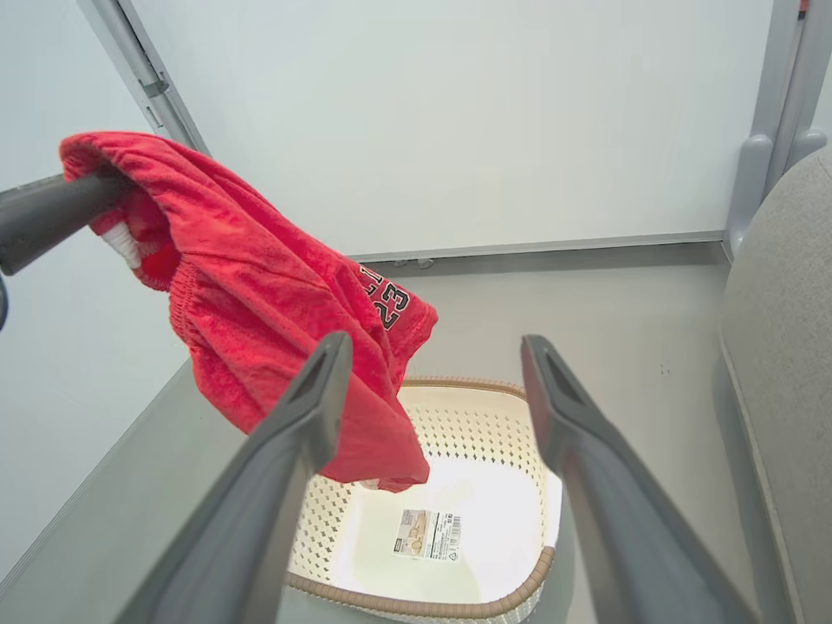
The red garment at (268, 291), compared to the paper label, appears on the left side in the image.
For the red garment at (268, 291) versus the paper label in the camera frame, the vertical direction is up.
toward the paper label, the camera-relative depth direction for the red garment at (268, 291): farther
